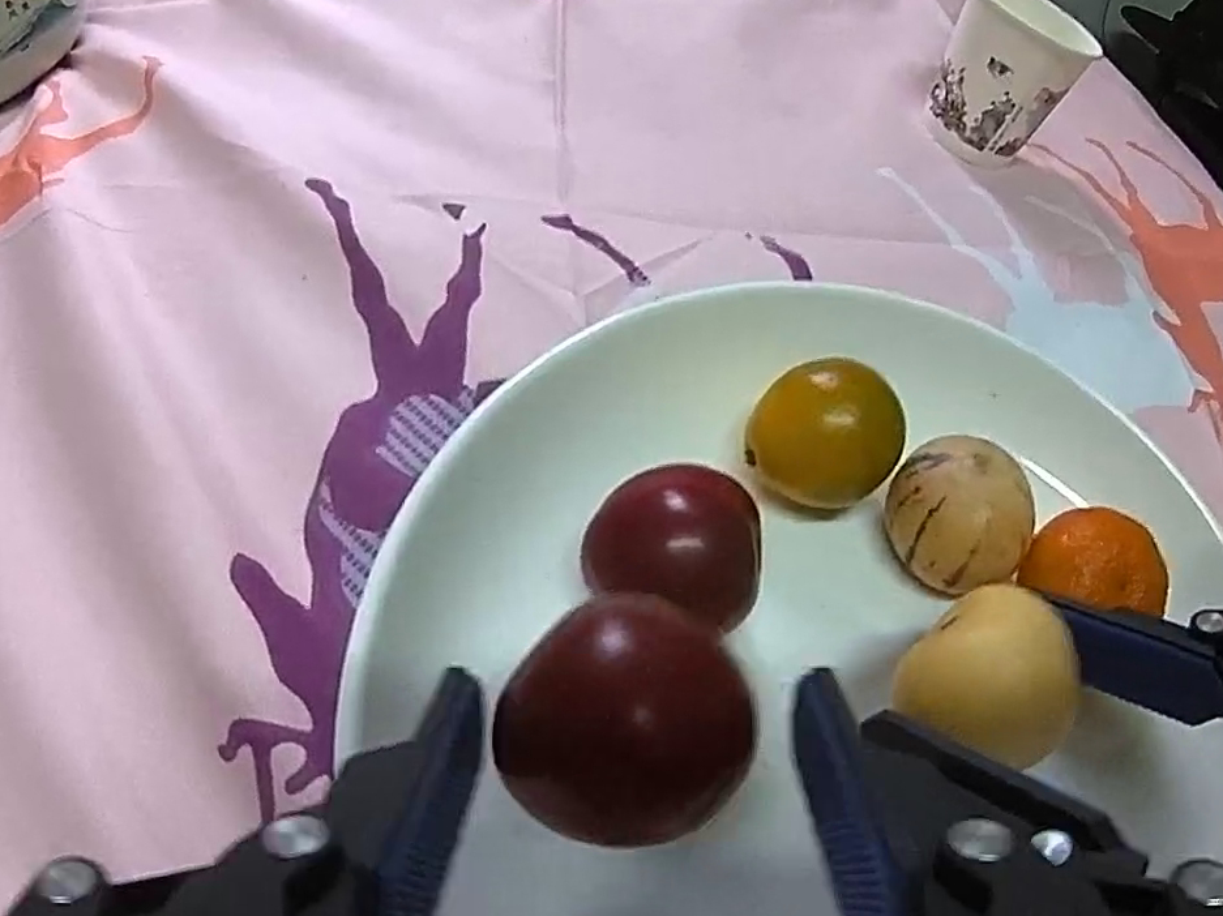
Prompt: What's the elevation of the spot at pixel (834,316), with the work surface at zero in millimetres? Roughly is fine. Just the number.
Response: 29

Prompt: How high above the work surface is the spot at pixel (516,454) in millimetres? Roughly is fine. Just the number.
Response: 28

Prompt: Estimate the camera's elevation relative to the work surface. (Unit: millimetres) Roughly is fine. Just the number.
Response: 180

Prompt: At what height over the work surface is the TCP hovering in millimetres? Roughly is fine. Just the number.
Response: 53

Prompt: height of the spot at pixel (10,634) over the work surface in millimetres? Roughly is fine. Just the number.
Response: 0

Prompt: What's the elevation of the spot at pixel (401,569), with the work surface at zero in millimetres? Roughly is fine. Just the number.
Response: 33

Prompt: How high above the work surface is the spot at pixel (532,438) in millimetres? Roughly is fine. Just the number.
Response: 28

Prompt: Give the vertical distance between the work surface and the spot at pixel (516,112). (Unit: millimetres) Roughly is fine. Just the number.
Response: 0

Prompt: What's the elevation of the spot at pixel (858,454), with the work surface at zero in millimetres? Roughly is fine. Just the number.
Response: 31

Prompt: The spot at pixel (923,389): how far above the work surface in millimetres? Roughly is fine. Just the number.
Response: 18

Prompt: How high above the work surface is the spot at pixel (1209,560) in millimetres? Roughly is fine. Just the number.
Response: 29

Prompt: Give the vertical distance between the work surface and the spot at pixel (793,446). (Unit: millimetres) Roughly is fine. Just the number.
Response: 29

